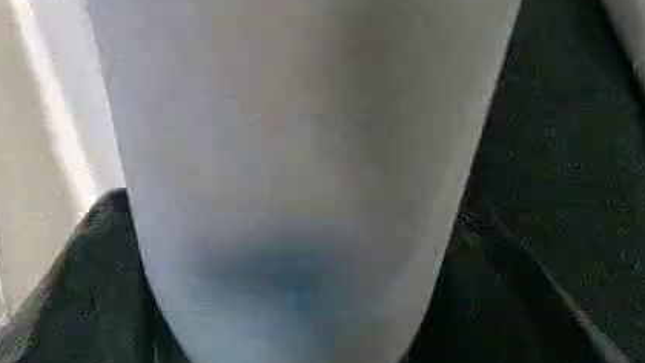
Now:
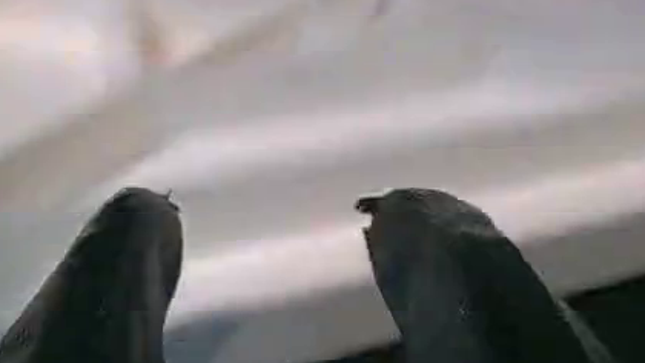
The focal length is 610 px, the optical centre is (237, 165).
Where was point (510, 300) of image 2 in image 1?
on the gripper
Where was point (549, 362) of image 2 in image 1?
on the gripper
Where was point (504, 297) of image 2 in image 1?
on the gripper
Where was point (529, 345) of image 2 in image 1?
on the gripper
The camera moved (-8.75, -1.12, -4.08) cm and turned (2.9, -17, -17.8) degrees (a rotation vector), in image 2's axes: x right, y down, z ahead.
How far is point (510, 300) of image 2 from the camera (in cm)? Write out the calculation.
In image 1: it moves with the camera, so can't triangulate
Depth ≈ 7.8 cm
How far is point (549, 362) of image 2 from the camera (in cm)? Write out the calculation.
In image 1: it moves with the camera, so can't triangulate
Depth ≈ 6.9 cm
